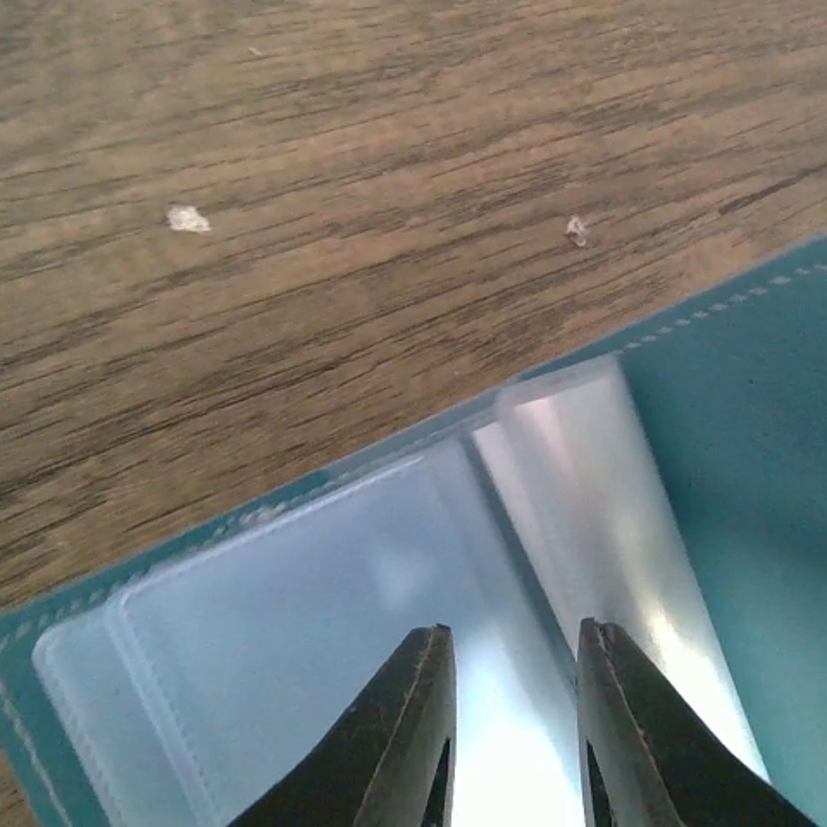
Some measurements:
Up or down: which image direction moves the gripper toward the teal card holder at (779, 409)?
up
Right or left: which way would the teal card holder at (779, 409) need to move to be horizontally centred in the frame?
left
